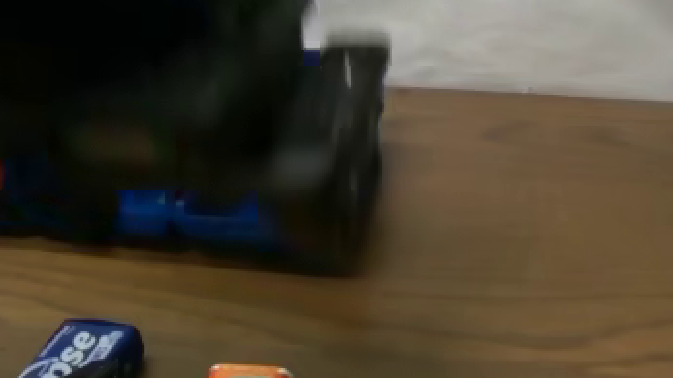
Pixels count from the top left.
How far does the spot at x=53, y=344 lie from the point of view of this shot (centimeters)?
~31.3 centimeters
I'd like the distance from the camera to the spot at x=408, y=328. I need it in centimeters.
~34.5 centimeters
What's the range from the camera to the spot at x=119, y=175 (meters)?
~0.154 meters
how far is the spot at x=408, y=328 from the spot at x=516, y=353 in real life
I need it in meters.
~0.060 meters
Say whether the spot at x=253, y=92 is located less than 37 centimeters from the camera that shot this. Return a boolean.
true
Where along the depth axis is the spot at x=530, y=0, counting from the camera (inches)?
~21.2 inches
